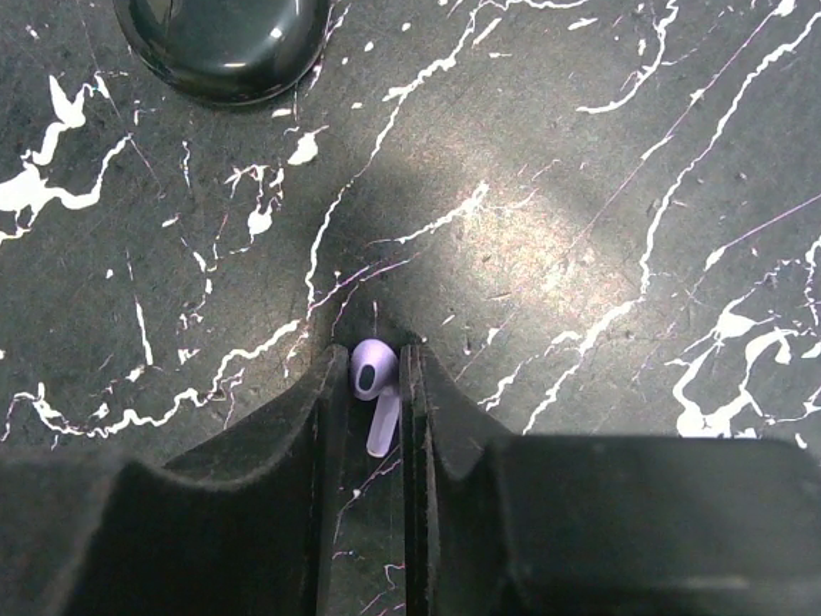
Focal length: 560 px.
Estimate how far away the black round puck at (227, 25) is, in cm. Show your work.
Actual size ≈ 4.6 cm
Edge pixels: (120, 25), (327, 25)
Apparent size = 327 − 120 = 207 px
Distance = focal length × actual size / apparent size = 560 × 4.6 / 207 = 12.4 cm
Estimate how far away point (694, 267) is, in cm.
15.0
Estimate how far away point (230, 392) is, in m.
0.155
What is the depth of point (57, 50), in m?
0.142
